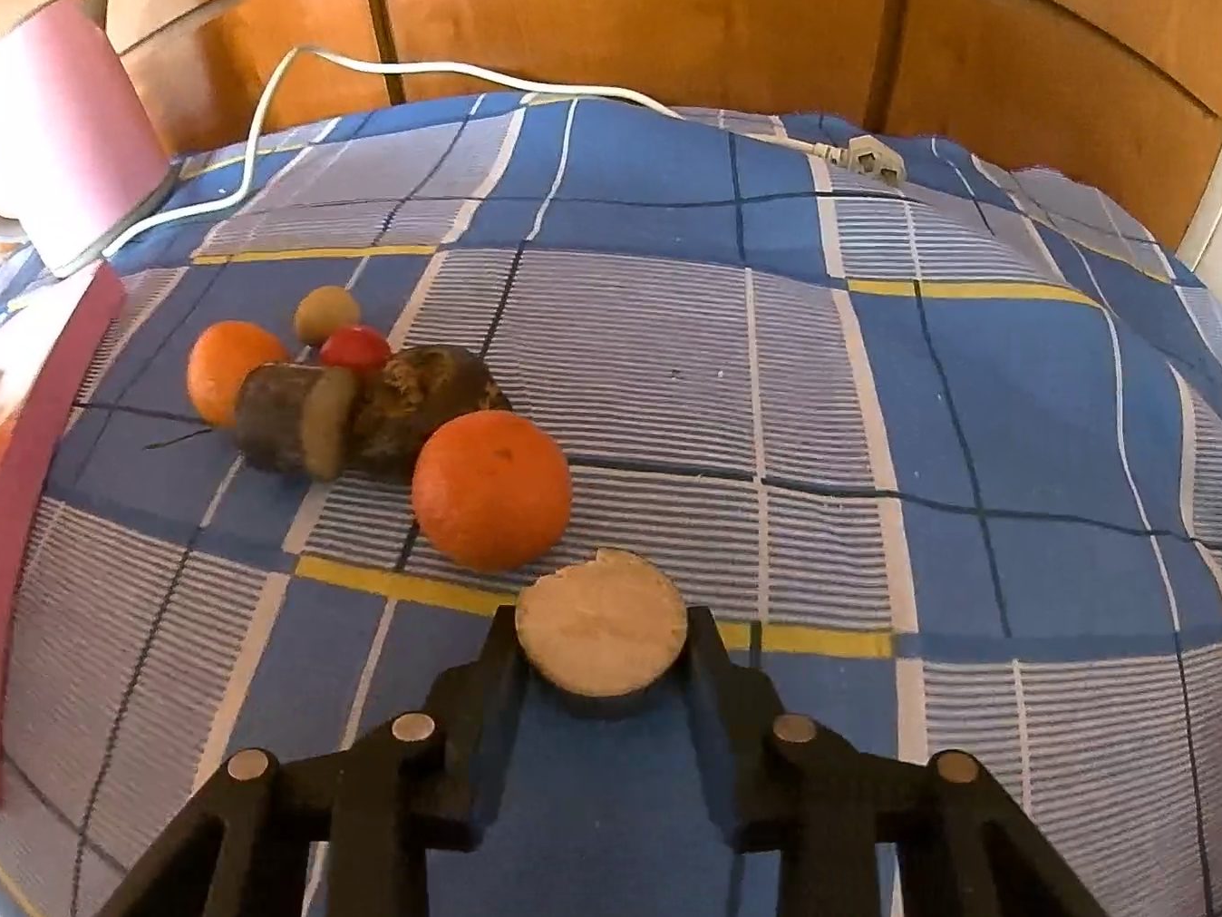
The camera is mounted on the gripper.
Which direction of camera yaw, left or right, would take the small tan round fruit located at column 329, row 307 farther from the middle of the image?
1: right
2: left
1
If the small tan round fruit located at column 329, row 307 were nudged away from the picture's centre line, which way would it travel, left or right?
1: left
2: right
1
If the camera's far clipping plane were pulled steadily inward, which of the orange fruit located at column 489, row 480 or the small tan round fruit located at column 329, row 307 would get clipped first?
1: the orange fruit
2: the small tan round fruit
2
